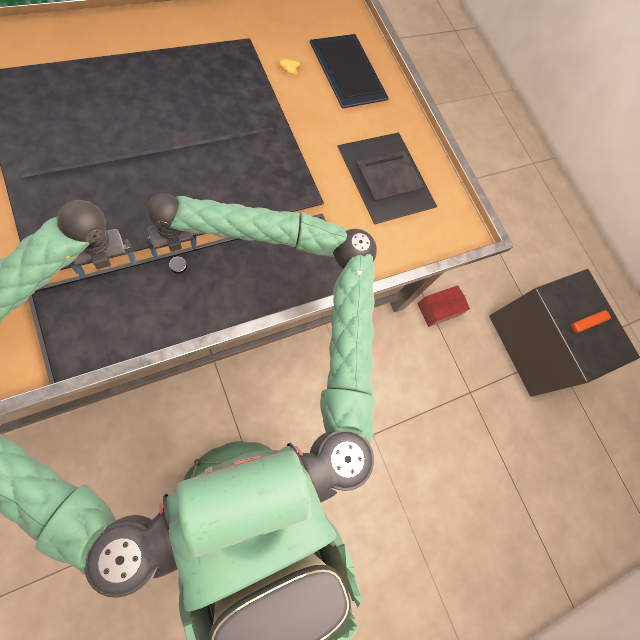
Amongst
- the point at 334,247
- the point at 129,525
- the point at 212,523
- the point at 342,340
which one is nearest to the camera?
the point at 212,523

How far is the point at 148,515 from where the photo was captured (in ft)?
6.252

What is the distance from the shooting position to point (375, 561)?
2.023 metres

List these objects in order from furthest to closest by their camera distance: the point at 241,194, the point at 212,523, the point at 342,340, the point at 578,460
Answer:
the point at 578,460 > the point at 241,194 > the point at 342,340 > the point at 212,523

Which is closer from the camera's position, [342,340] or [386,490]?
[342,340]

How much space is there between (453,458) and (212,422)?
1207 millimetres

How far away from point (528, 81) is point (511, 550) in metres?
2.959

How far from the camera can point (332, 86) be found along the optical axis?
5.920 feet

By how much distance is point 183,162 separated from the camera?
61.45 inches

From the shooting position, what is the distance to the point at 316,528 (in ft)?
2.781

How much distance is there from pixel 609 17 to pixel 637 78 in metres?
0.385

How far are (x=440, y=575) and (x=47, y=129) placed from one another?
2.408 metres

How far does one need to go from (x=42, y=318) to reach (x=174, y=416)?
2.914ft

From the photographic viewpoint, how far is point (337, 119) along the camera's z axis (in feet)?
5.807

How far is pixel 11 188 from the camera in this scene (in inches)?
55.51

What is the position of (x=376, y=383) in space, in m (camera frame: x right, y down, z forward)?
(0.291, 0.327, 2.294)

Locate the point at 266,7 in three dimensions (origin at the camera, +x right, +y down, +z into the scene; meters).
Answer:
(-0.227, -1.324, 1.888)

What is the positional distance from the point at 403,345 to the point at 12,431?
186.0 centimetres

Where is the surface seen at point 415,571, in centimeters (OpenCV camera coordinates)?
(43.8, 115.3, 204.3)

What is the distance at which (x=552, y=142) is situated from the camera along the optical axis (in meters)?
3.055

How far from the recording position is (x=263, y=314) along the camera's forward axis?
1.435 meters

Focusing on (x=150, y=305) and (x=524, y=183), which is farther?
(x=524, y=183)

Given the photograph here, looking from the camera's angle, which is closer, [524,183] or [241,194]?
[241,194]
